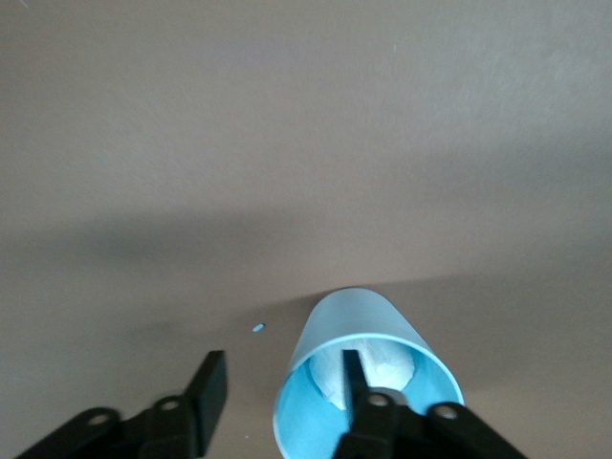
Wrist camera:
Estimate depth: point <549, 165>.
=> Seen from the camera, point <549, 165> lies at a depth of 8 inches.
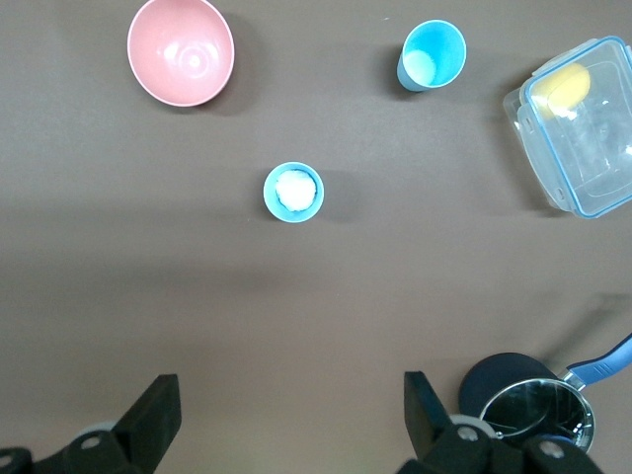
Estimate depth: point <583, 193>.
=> Seen from the camera, point <583, 193> lies at a depth of 20 inches.
